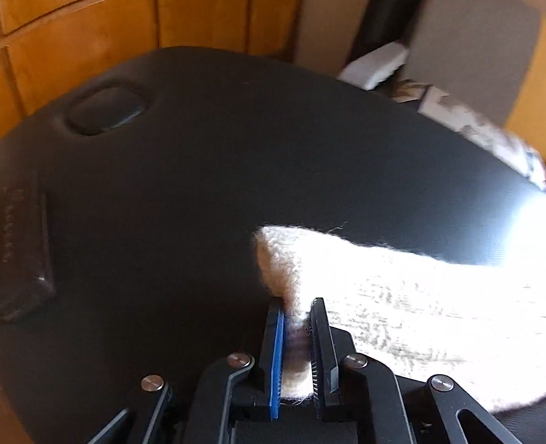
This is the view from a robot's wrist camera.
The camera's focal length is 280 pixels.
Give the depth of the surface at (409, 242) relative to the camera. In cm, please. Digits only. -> 19.2
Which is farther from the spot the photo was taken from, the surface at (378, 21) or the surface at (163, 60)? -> surface at (378, 21)
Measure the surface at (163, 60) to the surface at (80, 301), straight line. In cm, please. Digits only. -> 42.6
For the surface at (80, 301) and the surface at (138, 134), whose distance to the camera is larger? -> surface at (138, 134)
